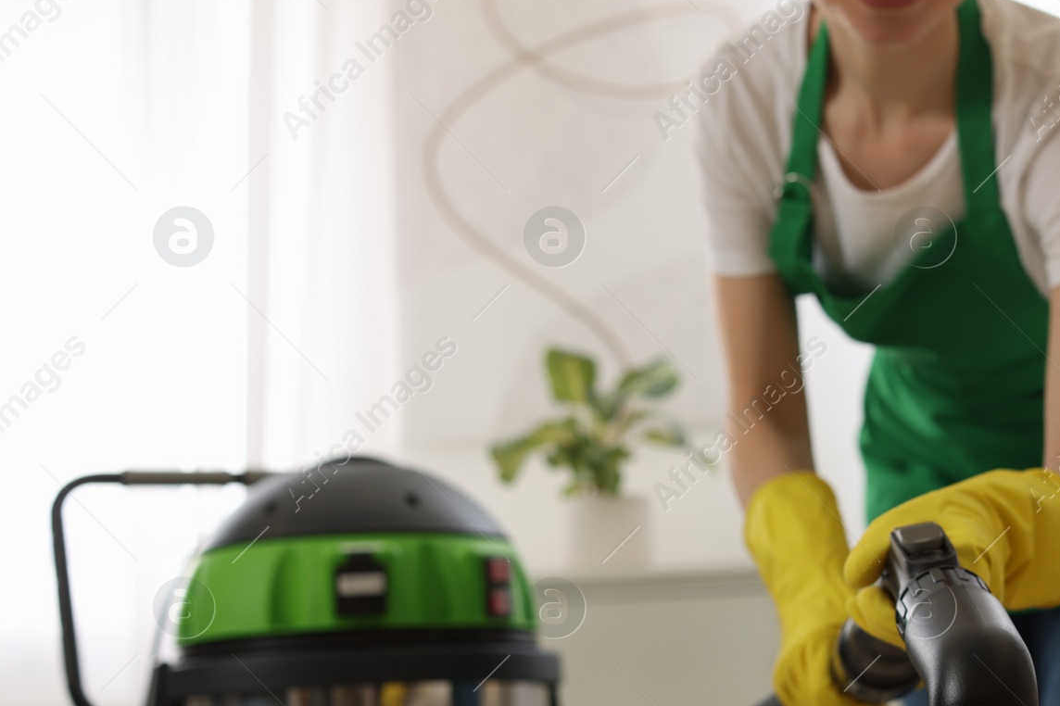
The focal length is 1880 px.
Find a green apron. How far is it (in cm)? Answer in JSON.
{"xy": [1000, 369], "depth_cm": 192.5}
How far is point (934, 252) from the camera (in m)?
1.819
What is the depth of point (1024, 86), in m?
1.761
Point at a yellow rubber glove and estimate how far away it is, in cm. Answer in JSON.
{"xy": [807, 596], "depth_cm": 169.4}
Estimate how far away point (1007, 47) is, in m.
1.784
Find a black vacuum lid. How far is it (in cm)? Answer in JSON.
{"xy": [351, 504], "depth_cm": 181.3}
